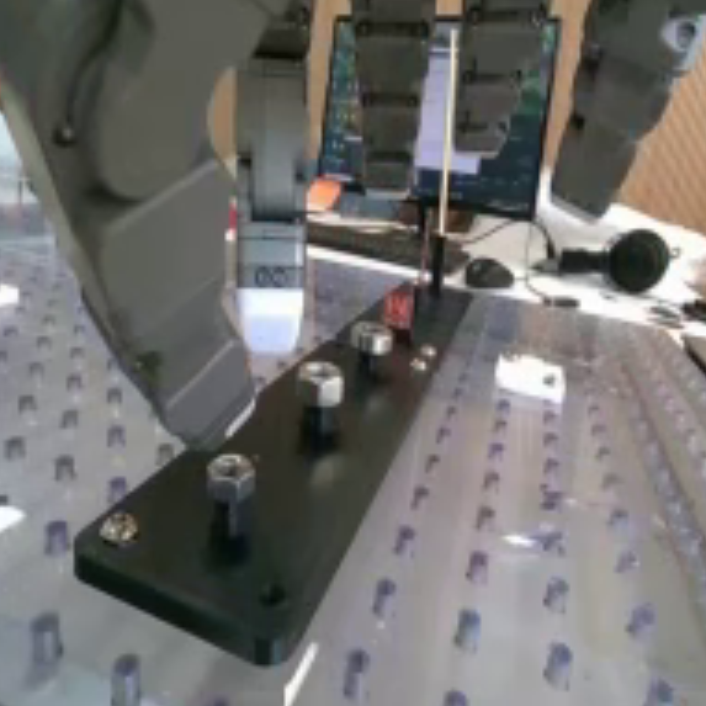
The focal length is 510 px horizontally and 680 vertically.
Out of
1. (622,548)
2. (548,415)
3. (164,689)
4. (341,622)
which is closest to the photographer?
(164,689)

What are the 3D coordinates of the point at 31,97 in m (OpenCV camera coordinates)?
(-0.039, -0.023, 0.061)

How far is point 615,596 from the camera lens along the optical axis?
6.17 inches

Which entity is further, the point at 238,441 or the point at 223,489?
the point at 238,441

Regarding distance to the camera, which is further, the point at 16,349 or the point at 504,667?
the point at 16,349

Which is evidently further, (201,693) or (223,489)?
(223,489)

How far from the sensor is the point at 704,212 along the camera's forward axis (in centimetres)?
223.1

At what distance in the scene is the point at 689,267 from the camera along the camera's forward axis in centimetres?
104.8

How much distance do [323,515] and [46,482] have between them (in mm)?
98

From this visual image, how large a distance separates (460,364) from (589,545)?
0.501 ft

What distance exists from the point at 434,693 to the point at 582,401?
0.672ft

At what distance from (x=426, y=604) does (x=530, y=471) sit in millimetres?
90

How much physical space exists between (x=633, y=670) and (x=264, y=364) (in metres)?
0.207

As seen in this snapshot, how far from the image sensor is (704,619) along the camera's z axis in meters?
0.153

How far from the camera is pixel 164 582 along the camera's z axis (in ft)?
0.438

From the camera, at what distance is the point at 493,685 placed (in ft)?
0.414

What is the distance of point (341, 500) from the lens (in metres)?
0.172

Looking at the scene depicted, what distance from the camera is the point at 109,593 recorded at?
0.452ft

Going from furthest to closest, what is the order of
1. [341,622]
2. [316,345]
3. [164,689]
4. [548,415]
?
[316,345], [548,415], [341,622], [164,689]

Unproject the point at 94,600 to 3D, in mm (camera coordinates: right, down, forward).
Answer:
(-68, 49, 136)

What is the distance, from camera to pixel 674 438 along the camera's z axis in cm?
25.9

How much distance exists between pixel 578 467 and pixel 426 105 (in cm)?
102.3

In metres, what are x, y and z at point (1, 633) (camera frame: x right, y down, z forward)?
(-0.085, 0.051, 0.126)
